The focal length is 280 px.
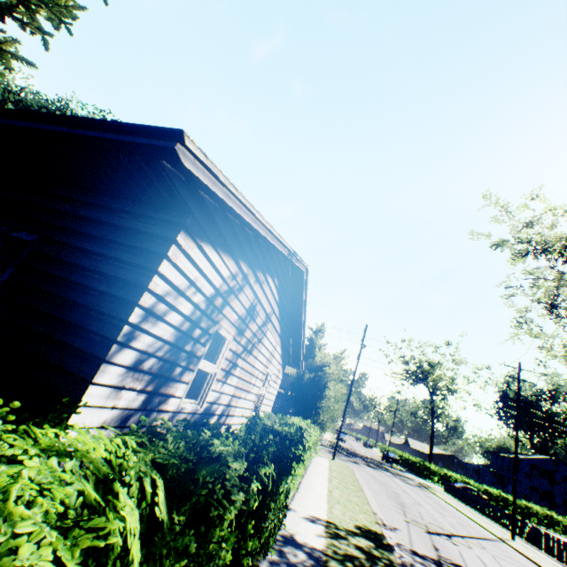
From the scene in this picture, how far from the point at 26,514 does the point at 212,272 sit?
3.75 metres

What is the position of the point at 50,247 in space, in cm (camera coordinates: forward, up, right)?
(399, 51, -327)

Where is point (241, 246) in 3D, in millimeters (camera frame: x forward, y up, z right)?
(5555, 720, -825)

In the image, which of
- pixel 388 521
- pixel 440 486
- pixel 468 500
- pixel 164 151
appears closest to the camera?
pixel 164 151

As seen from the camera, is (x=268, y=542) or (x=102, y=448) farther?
(x=268, y=542)

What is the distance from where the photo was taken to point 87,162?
364 centimetres

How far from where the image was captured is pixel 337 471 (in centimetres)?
1820

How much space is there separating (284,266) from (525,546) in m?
24.8

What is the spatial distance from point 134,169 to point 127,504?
330 centimetres

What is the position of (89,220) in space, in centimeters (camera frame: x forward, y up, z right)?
(412, 92, -281)

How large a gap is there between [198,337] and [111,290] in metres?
1.75

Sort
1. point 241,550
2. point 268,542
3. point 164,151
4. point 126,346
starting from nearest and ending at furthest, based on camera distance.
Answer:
point 164,151 < point 126,346 < point 241,550 < point 268,542

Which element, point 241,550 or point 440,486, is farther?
point 440,486

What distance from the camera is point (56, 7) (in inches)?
245

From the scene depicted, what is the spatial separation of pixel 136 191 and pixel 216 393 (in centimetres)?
440

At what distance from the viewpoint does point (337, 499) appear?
1145 centimetres

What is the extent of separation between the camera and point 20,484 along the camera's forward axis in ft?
3.89

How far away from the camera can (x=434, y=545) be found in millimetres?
10742

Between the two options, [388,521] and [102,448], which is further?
[388,521]

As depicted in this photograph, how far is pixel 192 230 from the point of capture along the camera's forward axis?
399 cm

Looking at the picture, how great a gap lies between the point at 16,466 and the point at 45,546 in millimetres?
563

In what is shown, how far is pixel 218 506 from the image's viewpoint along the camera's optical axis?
3.03 m

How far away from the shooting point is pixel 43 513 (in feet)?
4.16
